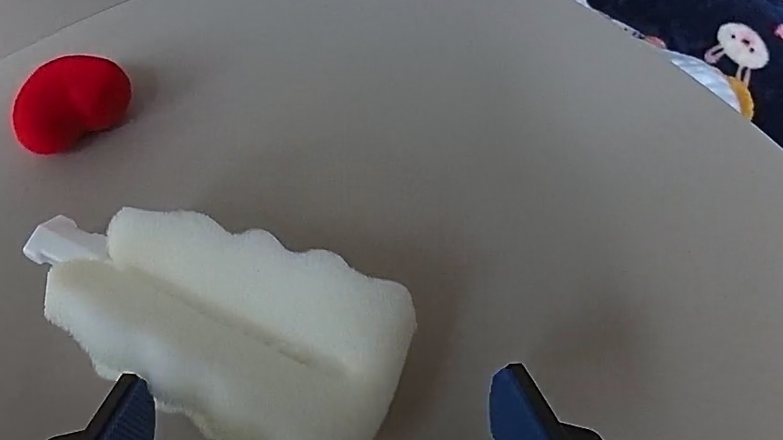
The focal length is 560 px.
**Reading this image like a line of English text, which would you reach first, the heart or the sponge?**
The heart.

**If a caption for this image read 'the sponge is on the right, the heart is on the left', would the caption contain an error?**
No.

**If the camera's near clipping plane were pushed steadily outward, which of the heart or the sponge would get clipped first?**
The sponge.

